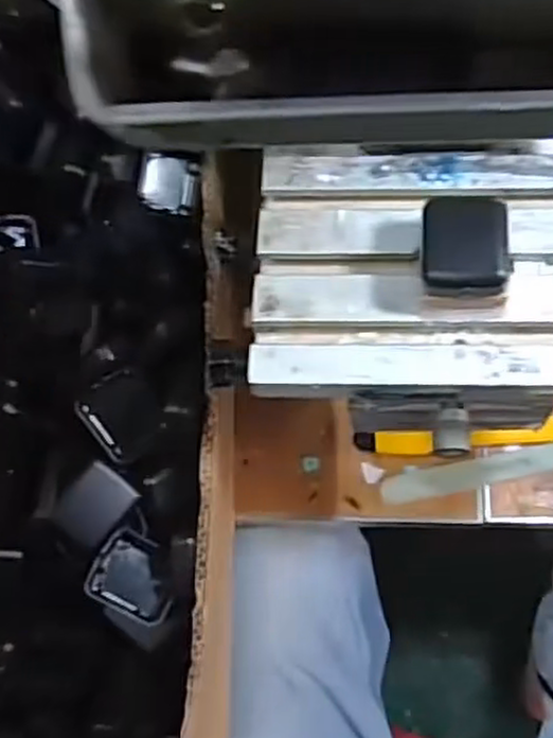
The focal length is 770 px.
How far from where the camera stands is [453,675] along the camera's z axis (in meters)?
1.08

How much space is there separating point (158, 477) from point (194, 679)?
11.3 centimetres

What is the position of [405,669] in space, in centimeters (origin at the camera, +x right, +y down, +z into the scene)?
(19.1, 44.3, 110.8)

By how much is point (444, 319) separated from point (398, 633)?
89.4 centimetres

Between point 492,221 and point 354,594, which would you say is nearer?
point 492,221

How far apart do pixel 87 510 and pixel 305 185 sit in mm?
205

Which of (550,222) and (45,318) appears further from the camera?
(45,318)

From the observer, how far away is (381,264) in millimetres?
371

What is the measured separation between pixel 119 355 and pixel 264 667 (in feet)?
0.82

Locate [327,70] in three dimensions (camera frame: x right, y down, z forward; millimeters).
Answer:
(11, -59, 155)

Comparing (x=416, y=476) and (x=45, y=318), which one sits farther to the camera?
(x=416, y=476)

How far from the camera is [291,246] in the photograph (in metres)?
0.37

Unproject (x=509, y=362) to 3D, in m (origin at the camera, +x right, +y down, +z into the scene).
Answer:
(0.104, -0.003, 0.333)

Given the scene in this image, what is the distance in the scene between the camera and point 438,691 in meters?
1.08

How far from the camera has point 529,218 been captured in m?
0.36

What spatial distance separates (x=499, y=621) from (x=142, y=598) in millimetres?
781

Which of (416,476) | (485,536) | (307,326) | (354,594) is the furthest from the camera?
(485,536)

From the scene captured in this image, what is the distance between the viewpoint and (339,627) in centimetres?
58.1

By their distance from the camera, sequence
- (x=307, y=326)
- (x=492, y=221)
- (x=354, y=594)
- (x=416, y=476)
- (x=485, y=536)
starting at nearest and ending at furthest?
(x=492, y=221), (x=307, y=326), (x=416, y=476), (x=354, y=594), (x=485, y=536)

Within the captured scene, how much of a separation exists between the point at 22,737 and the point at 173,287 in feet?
0.83

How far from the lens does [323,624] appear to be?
22.33 inches

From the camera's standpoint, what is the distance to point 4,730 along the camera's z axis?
16.51 inches

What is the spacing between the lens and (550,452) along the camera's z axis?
0.54 metres
